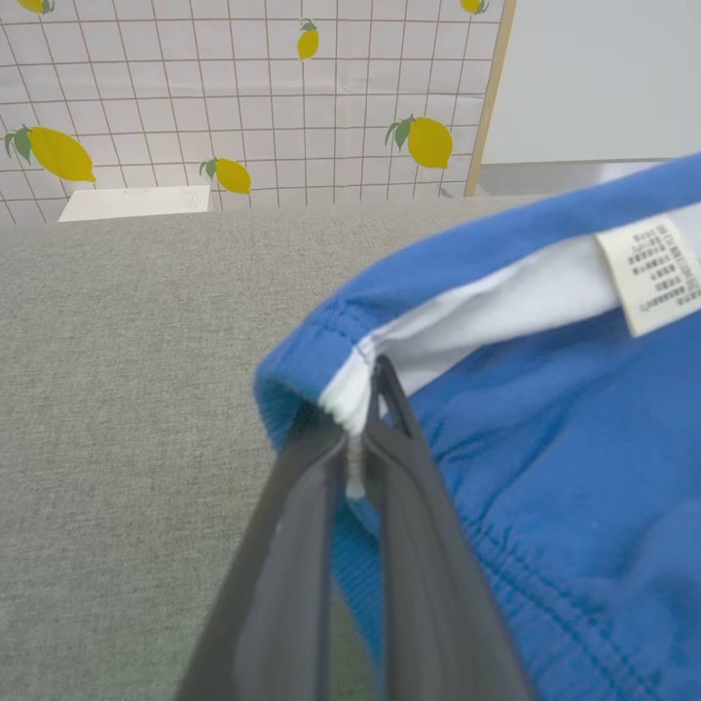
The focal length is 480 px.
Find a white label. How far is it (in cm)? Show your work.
Pixel: (658, 274)
Opposite edges: (638, 222), (674, 321)
Size in the image = √((674 − 638)² + (321 − 222)²) = 105 px
Actual size ≈ 2.9 cm
Distance = focal length × actual size / size in the image = 480 × 2.9 / 105 = 13.3 cm
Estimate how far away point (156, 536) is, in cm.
15.0
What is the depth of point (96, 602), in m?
0.136
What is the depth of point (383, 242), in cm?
28.3
